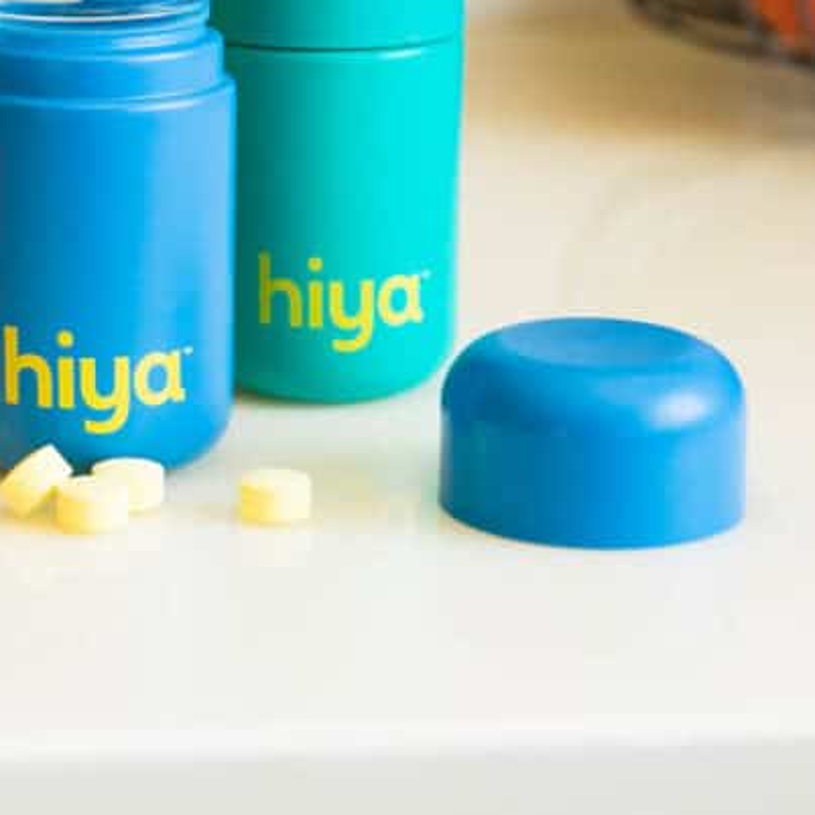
As the crow flies, the blue plastic bottle at pixel [88, 210] to the teal plastic bottle at pixel [342, 127] is 8.5 centimetres.
The depth at the blue bottle cap at pixel [592, 435] is 85.6 centimetres.
From the image, the width of the blue bottle cap at pixel [592, 435] is estimated at 6.1 centimetres.
